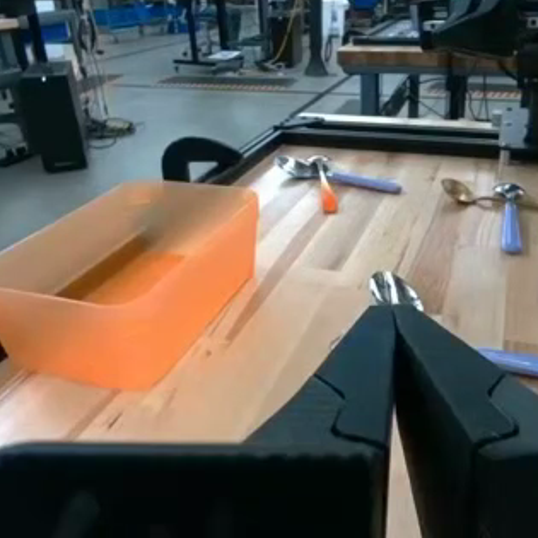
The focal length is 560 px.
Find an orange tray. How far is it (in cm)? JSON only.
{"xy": [111, 282], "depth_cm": 45.0}
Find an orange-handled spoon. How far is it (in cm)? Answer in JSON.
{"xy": [316, 161], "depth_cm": 69.1}
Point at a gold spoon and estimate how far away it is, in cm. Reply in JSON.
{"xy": [456, 188], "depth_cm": 60.1}
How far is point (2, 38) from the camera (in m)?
3.542
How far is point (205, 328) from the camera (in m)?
0.392
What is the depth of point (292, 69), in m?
5.455
